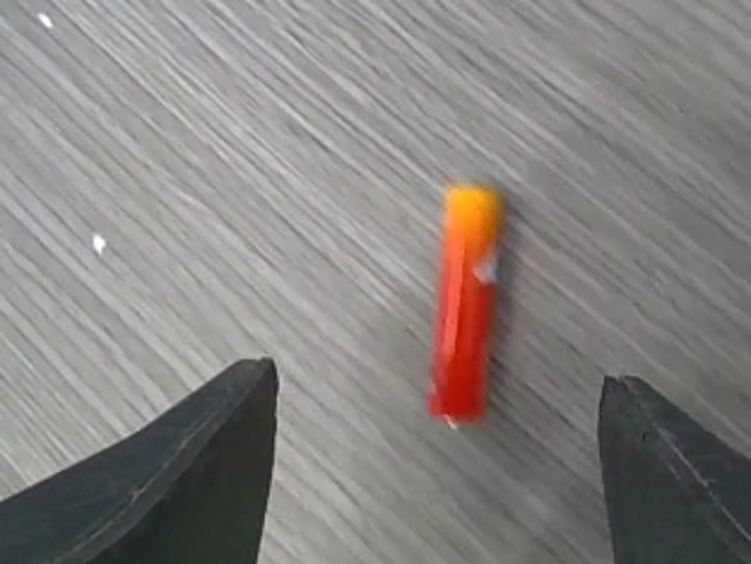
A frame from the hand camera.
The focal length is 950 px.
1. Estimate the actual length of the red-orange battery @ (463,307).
Maybe 4.3 cm.
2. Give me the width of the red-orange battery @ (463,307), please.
Looks like 1.1 cm.
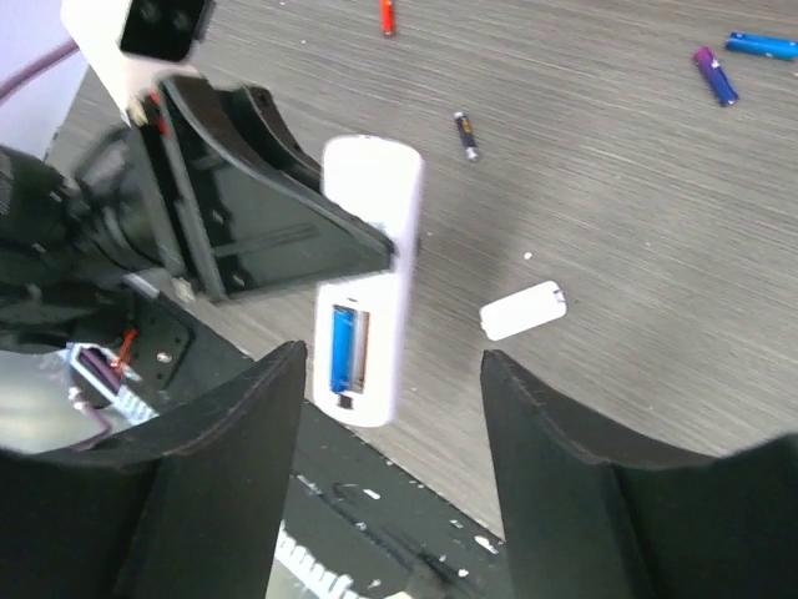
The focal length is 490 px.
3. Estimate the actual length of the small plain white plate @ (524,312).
Maybe 6.2 cm.
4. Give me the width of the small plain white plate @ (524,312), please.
Looks like 2.7 cm.
